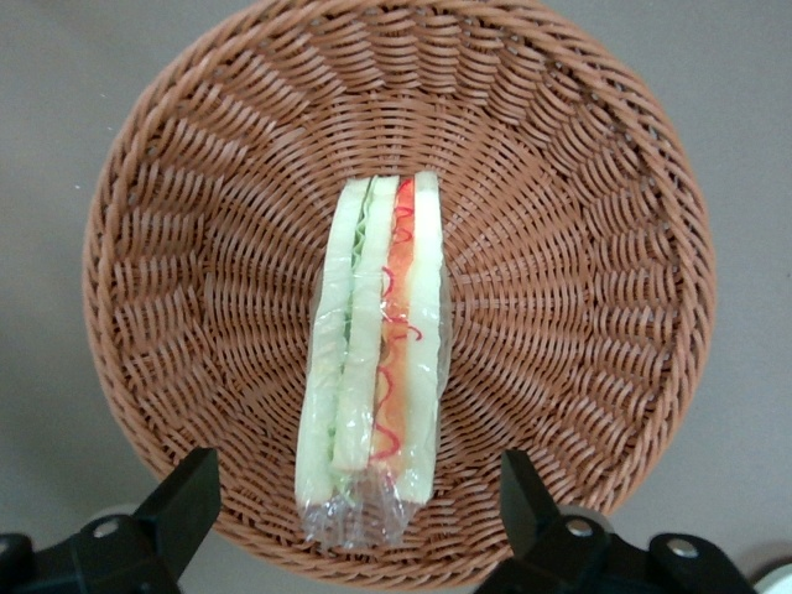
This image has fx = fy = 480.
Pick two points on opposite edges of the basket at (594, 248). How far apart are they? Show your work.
Physical size ≈ 29.1 cm
Opposite edges: (83, 294), (714, 294)
Apparent size = 714 - 83 = 631 px
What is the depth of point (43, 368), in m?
0.293
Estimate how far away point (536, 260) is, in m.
0.255
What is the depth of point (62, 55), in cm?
25.7
